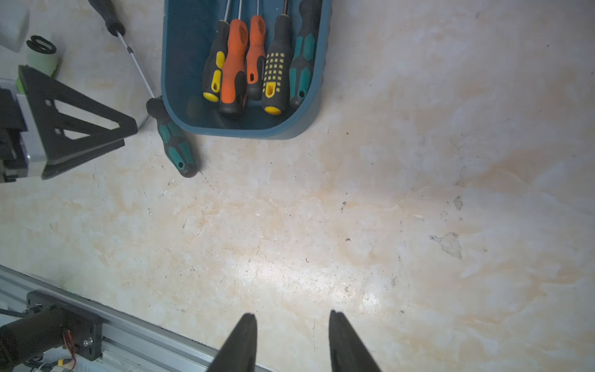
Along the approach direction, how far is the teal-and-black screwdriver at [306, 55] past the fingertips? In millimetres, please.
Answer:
Something like 173 millimetres.
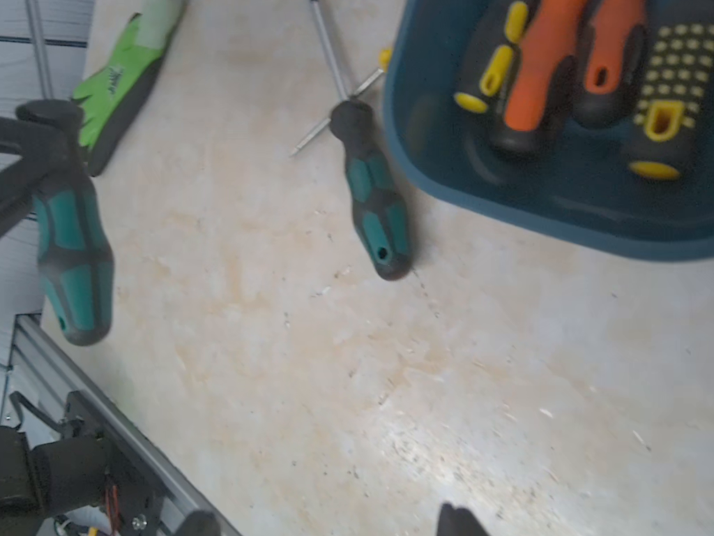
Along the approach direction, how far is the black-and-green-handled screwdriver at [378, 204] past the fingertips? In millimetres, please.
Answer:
Something like 182 millimetres.
